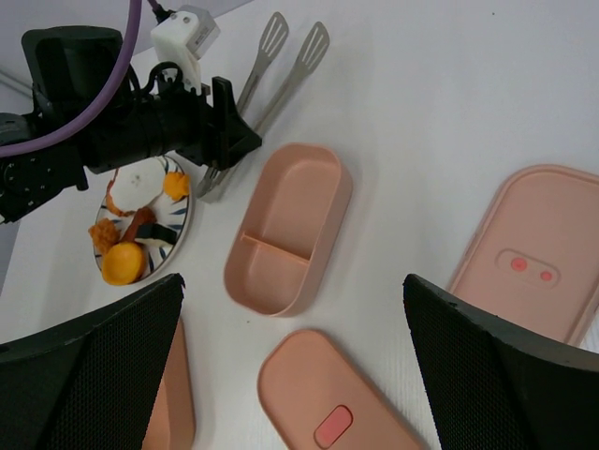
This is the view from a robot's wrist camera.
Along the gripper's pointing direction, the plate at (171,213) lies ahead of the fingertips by 10.8 in.
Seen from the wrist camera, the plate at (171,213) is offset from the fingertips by 7.0 in to the left.
